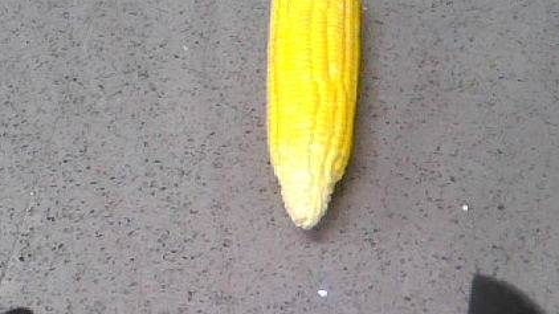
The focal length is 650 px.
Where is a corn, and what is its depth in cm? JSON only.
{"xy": [315, 8], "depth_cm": 35.3}
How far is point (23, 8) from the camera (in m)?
0.43
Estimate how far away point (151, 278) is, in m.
0.30
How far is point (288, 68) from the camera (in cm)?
33.0
